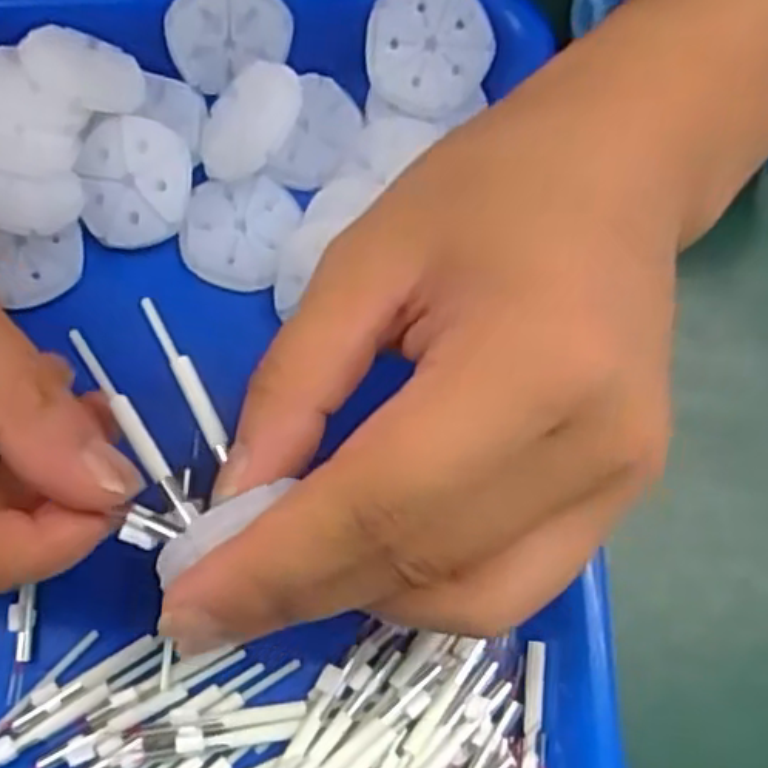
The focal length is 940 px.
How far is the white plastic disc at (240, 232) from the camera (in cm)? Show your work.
Edge pixels: (183, 224), (298, 223)
Real size ≈ 3.6 cm
Size in pixels = √((298 − 183)² + (224 − 223)²) = 115 px
Depth = focal length × real size / size in pixels = 940 × 3.6 / 115 = 29.4 cm
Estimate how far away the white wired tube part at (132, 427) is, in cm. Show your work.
Edge pixels: (70, 330), (190, 520)
Real size ≈ 5.4 cm
Size in pixels = √((190 − 70)² + (520 − 330)²) = 225 px
Depth = focal length × real size / size in pixels = 940 × 5.4 / 225 = 22.6 cm
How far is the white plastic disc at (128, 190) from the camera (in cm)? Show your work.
Edge pixels: (135, 114), (135, 250)
Real size ≈ 4.2 cm
Size in pixels = 250 − 114 = 136 px
Depth = focal length × real size / size in pixels = 940 × 4.2 / 136 = 29.0 cm
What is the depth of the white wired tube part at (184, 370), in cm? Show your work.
Edge pixels: (148, 298), (226, 462)
Real size ≈ 4.4 cm
Size in pixels = √((226 − 148)² + (462 − 298)²) = 182 px
Depth = focal length × real size / size in pixels = 940 × 4.4 / 182 = 22.7 cm
